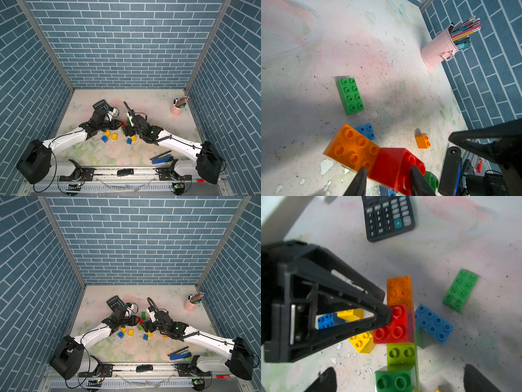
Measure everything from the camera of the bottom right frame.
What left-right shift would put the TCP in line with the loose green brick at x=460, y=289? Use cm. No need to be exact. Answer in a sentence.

That's 11 cm to the right.

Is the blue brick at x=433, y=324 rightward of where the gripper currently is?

yes

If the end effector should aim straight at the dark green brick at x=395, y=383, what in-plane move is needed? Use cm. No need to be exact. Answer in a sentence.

Move 0 cm to the left and 3 cm down.

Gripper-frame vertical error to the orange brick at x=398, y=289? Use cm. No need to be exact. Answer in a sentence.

I'd say 1 cm up.

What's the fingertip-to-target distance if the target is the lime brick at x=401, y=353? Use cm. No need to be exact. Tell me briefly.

Around 6 cm, I'd say.

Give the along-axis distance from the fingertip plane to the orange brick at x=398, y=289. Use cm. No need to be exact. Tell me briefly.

Around 9 cm forward.

